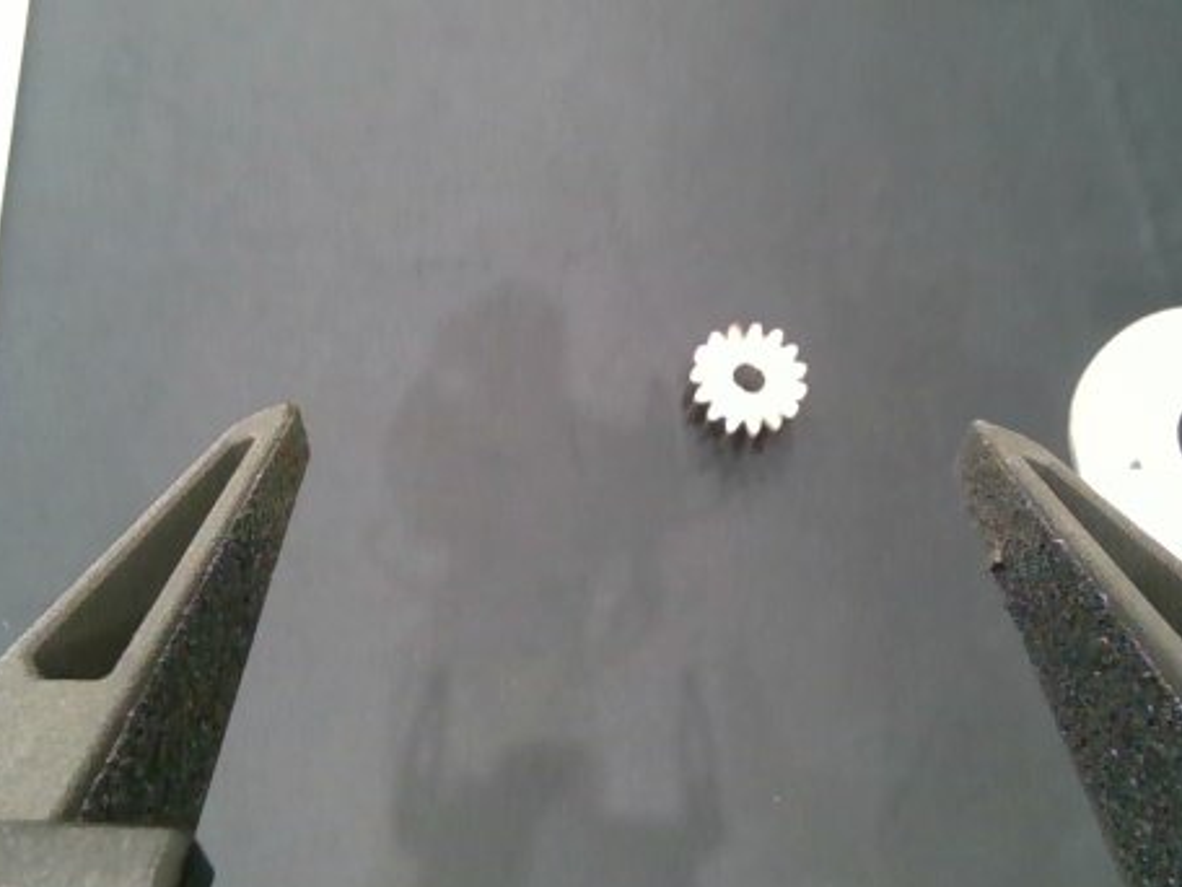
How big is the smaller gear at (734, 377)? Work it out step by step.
Actual size: about 5.0 cm
Endpoints: (690, 373), (804, 385)
Size in pixels = sqrt((804 - 690)^2 + (385 - 373)^2) = 115 px
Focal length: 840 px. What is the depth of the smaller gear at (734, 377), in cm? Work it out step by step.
Distance from the camera = focal length * actual size / size in pixels = 840 * 5.0 / 115 = 36.5 cm
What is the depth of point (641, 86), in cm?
44.8
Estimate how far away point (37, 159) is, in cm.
42.8
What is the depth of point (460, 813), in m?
0.35
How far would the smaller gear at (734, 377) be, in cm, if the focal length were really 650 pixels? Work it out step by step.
Distance from the camera = focal length * actual size / size in pixels = 650 * 5.0 / 115 = 28.3 cm
